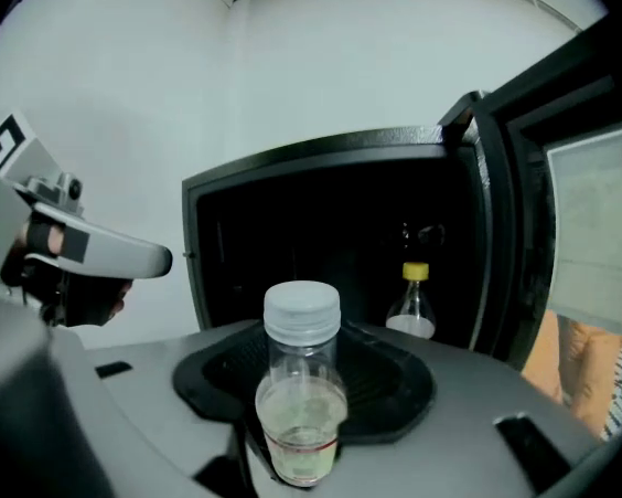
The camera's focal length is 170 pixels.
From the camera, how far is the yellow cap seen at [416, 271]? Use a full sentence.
The camera is separated from the yellow cap seen at [416, 271] by 168mm.

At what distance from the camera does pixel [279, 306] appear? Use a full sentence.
The image puts pixel [279, 306] at a depth of 79mm.

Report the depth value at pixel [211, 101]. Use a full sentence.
In this image, the depth of pixel [211, 101] is roughly 512mm.

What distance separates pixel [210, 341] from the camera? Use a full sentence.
The image puts pixel [210, 341] at a depth of 64mm.

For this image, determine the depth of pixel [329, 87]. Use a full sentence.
The camera is separated from pixel [329, 87] by 436mm.

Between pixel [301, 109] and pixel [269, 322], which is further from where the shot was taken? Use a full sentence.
Of pixel [269, 322] and pixel [301, 109], the one sitting further away is pixel [301, 109].

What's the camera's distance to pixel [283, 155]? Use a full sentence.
Seen from the camera, pixel [283, 155] lies at a depth of 158mm.

